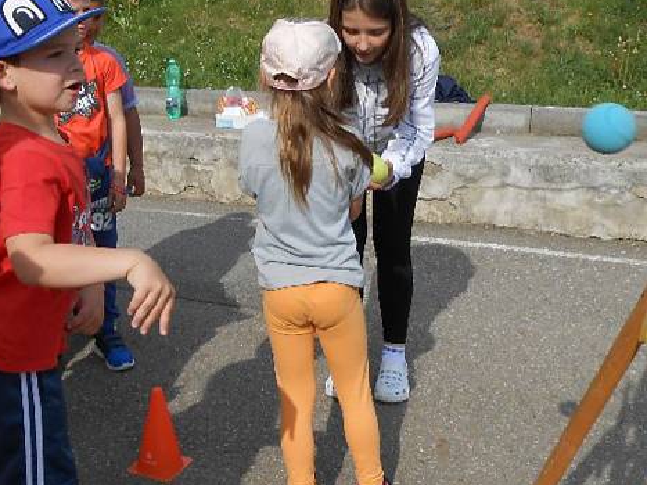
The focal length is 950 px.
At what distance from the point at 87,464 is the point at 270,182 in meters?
1.48

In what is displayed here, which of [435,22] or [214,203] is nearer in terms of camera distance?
[214,203]

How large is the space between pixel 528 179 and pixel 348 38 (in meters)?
3.22

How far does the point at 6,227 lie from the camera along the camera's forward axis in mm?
2075

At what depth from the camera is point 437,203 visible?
21.6 ft

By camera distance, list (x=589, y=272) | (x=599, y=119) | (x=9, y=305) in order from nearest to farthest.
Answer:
(x=9, y=305), (x=589, y=272), (x=599, y=119)

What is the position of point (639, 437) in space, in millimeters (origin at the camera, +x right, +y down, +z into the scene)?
(1211, 748, 3714)

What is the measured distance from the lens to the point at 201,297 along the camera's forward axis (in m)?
5.36

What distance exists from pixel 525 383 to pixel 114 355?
1.88 metres

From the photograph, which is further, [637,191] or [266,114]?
[637,191]

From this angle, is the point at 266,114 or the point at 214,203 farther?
the point at 214,203

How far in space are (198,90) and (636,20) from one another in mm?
3961

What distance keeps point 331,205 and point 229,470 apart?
1245mm

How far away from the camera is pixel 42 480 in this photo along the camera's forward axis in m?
2.38

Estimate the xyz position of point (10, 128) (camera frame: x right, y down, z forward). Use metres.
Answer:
(-0.75, -0.28, 2.24)

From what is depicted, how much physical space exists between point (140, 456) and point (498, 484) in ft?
4.33

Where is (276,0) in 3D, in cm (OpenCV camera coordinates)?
(-51, -260, 1016)

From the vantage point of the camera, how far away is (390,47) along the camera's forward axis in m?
3.43

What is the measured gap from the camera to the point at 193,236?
6.48 meters

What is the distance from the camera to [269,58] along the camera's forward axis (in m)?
2.70

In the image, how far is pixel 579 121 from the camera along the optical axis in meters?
7.27

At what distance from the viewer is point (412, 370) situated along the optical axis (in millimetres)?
4370

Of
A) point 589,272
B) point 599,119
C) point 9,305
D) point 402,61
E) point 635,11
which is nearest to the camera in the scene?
point 9,305
